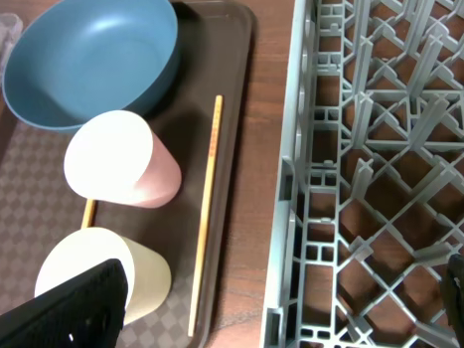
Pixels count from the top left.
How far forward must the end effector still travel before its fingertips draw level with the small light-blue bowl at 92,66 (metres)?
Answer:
About 0.343 metres along the axis.
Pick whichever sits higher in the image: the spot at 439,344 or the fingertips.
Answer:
In the image, the fingertips appear higher than the spot at 439,344.
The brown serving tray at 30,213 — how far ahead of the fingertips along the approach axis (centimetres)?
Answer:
The brown serving tray at 30,213 is 22.2 centimetres ahead.
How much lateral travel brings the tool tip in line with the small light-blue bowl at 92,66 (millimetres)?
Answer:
234 millimetres to the left or so.
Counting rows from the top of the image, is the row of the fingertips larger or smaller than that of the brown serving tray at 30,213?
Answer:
The row number is larger for the fingertips.
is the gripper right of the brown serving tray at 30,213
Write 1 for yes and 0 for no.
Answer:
1
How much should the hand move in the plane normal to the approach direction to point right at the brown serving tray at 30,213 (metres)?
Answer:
You'd move 0.271 metres to the left and 0.119 metres down.
